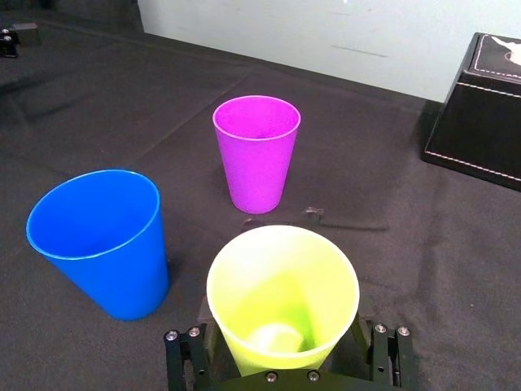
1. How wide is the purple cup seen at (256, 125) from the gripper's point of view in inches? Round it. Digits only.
2
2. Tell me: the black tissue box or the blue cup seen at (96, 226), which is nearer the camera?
blue cup
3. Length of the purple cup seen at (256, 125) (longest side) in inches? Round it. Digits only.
4
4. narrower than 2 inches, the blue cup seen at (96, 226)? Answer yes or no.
No.
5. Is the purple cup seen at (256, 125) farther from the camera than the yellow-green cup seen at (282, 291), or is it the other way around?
purple cup
